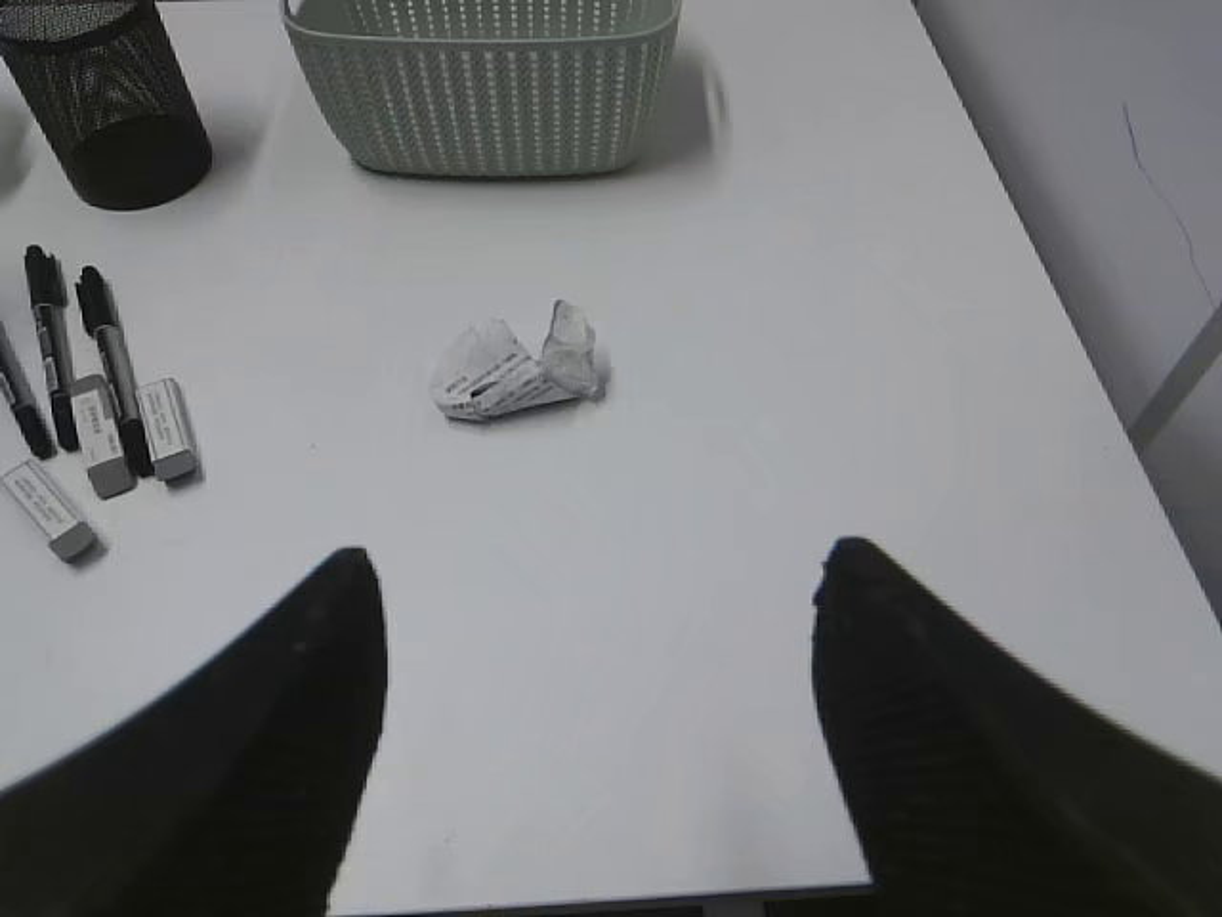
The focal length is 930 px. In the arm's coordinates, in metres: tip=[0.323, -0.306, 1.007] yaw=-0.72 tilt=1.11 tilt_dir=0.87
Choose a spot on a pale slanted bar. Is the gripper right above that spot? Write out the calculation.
Pale slanted bar: at (1180, 373)
Going straight down, the gripper lands: below the picture
Gap right in the picture: about 0.264 m
Gap up in the picture: about 0.233 m
Picture right, in the arm's axes = (cos(yaw), sin(yaw)) = (cos(-0.72), sin(-0.72)) = (0.752, -0.659)
Picture up, in the arm's axes = (-sin(yaw), cos(yaw)) = (0.659, 0.752)
Move = gap right * picture right + gap up * picture up = 0.264 * (0.752, -0.659) + 0.233 * (0.659, 0.752) = (0.352, 0.001) m
Target = tip + move = (0.323, -0.306) + (0.352, 0.001) = (0.675, -0.305) m
Distance to move = sqrt(0.352^2 + 0.001^2) = 0.352 m
Lined up (within 0.02 m)? 0.352 >= 0.02, so no
